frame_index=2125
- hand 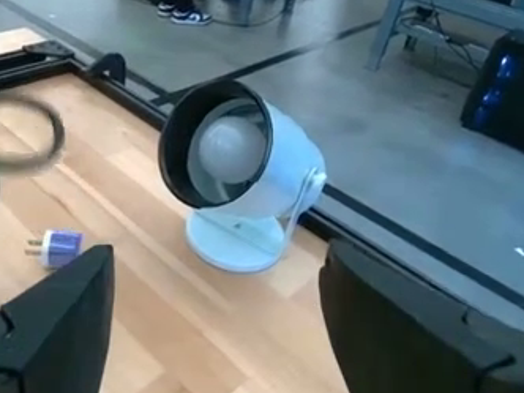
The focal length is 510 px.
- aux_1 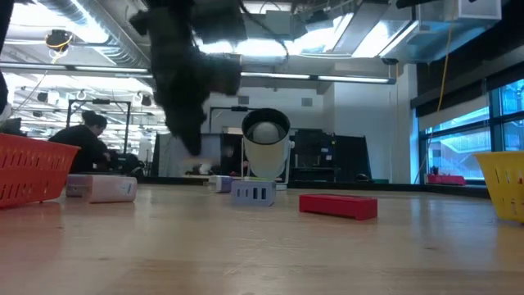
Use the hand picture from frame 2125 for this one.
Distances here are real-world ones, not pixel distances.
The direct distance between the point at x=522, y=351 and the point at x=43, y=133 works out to 25.4 in.
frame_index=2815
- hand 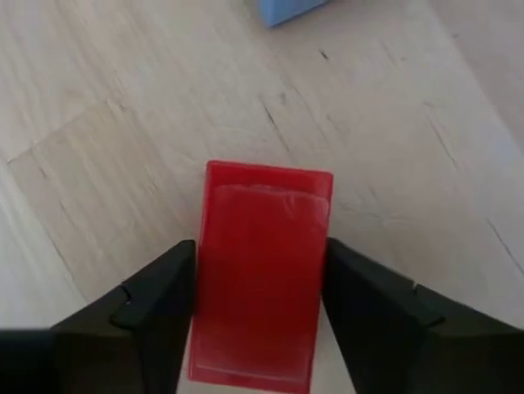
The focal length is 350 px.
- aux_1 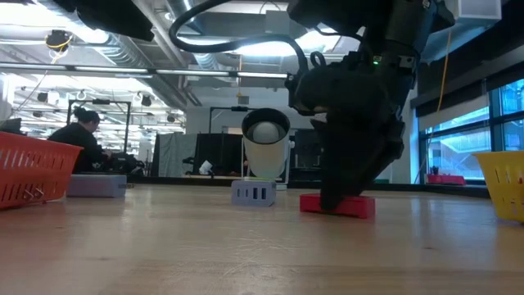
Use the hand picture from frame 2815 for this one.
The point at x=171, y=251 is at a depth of 3.7 in.
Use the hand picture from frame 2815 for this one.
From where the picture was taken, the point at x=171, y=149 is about 4.1 in away.
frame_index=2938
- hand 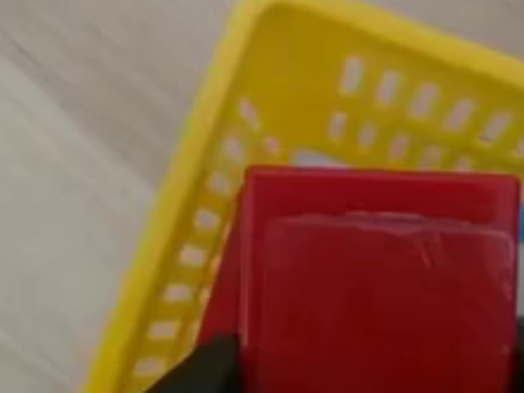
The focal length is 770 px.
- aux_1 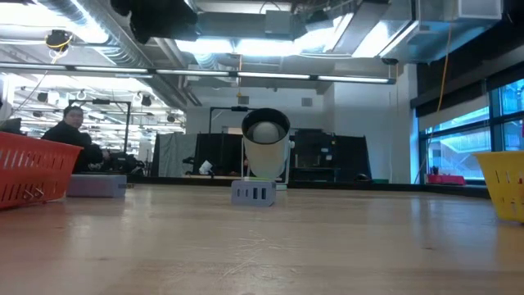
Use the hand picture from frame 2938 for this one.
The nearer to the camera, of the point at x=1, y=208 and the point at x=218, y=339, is the point at x=218, y=339.
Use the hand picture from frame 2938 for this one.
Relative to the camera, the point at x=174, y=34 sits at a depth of 7.4 in.
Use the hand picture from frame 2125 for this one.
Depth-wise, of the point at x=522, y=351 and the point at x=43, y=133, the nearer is the point at x=522, y=351.
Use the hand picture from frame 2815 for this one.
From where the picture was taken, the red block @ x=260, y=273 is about 3.6 in away.
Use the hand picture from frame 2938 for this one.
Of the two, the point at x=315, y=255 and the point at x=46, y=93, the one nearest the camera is the point at x=315, y=255.
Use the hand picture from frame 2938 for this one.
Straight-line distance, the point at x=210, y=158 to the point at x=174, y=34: 2.7 in.
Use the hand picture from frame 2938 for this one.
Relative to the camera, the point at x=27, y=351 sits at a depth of 7.1 in.
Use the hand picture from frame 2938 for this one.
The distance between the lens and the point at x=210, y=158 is 5.1 in.
